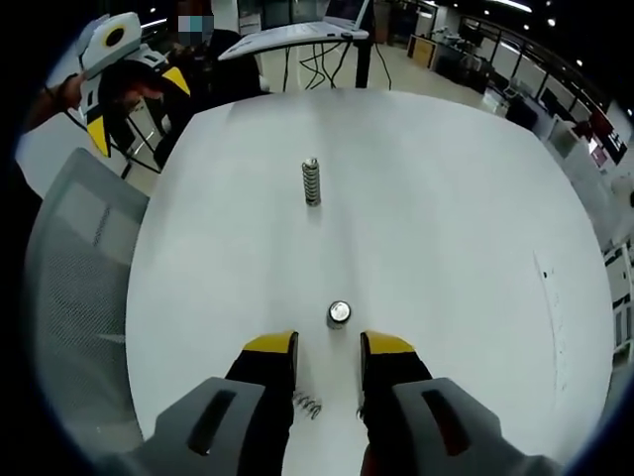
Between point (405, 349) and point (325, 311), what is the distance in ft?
0.310

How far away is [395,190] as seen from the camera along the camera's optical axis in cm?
23.9

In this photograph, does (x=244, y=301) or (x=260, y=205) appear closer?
(x=244, y=301)

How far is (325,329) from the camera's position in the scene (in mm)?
167

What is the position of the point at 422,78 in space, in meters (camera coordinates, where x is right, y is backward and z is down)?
(1.659, -2.472, -2.787)

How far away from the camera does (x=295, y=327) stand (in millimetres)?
168

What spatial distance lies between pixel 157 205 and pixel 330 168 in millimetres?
257

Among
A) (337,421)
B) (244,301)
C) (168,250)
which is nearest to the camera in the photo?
(337,421)

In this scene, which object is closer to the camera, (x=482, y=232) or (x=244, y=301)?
(x=244, y=301)

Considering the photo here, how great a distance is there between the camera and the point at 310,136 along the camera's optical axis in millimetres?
287

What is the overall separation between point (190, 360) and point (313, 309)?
0.438ft

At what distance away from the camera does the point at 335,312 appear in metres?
0.119

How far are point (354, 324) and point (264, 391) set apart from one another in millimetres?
120

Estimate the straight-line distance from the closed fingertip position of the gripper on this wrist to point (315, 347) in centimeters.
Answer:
4.5

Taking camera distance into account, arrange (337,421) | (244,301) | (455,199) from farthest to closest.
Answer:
(455,199)
(244,301)
(337,421)

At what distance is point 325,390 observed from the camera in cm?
14.2

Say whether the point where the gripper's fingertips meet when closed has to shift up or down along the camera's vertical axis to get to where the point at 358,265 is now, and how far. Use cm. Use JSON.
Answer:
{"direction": "up", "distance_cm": 4.0}

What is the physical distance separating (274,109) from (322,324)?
0.374m

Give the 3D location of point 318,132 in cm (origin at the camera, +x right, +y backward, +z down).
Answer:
(-1.1, -29.3, -17.0)

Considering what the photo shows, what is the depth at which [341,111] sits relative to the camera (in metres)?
0.328

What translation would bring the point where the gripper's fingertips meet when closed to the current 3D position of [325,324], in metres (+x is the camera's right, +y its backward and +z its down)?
(-0.004, -0.044, 0.009)

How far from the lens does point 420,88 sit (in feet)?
7.172

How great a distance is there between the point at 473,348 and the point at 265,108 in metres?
0.491

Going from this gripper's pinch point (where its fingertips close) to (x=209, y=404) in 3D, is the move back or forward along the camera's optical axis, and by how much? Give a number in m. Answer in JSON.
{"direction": "back", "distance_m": 0.080}

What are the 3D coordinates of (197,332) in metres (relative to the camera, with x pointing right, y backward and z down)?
(-0.122, -0.160, 0.086)

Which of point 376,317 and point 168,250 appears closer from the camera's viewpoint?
point 376,317

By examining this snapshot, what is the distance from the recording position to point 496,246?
205 mm
